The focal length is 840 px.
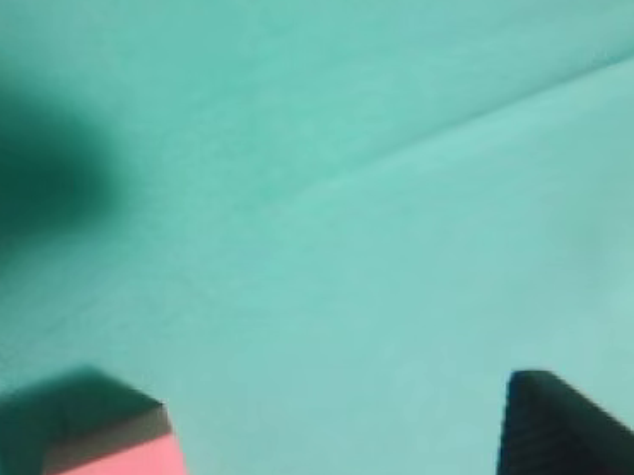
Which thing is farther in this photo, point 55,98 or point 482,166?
point 482,166

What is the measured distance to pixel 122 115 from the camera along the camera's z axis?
20.1 cm

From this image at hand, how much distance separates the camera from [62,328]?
20.2 centimetres

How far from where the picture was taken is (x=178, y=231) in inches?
8.15

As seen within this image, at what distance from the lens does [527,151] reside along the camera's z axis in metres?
0.24

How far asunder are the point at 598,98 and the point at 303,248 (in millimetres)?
97

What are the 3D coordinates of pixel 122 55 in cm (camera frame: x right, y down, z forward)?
(-4.8, -4.5, 20.0)

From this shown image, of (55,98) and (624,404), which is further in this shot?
(624,404)

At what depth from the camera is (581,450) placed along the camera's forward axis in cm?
9.9

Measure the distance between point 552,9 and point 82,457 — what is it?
0.17m

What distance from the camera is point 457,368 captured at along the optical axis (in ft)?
0.75

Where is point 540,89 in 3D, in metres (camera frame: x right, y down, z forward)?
(0.062, -0.041, 0.239)

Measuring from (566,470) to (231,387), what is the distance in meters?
0.12

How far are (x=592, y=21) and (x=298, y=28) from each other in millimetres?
88

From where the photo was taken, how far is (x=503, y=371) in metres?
0.23

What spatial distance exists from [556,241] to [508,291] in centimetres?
2.0

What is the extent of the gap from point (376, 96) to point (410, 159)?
1.9 centimetres

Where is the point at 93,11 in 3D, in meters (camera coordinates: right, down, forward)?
(-0.054, -0.055, 0.197)

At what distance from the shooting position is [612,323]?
0.25 meters

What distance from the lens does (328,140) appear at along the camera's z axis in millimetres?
216

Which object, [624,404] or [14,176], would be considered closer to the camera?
[14,176]
